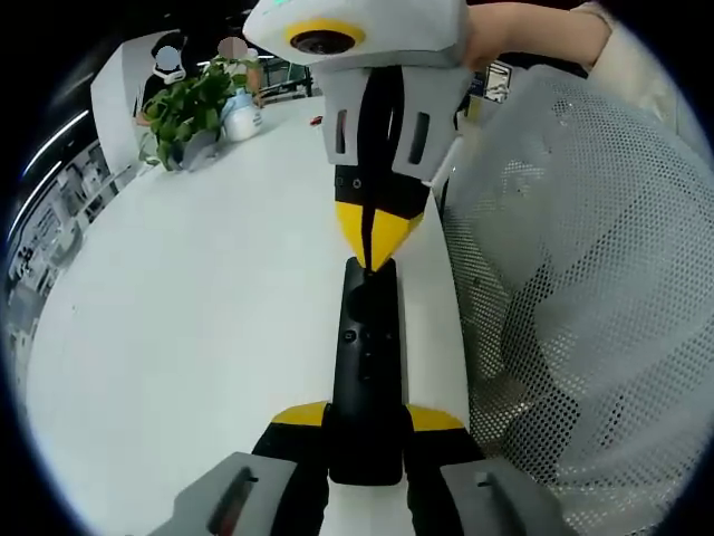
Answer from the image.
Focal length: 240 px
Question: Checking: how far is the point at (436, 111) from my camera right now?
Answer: Its depth is about 8.6 centimetres.

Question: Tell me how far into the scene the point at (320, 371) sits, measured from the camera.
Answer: I'd say 14.0 centimetres.

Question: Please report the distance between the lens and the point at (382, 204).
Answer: I'd estimate 12.9 centimetres.

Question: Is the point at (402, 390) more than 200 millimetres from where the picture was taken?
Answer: no

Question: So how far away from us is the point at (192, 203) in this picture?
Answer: I'd say 28.3 centimetres.

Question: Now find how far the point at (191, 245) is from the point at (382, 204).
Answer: approx 23.8 centimetres

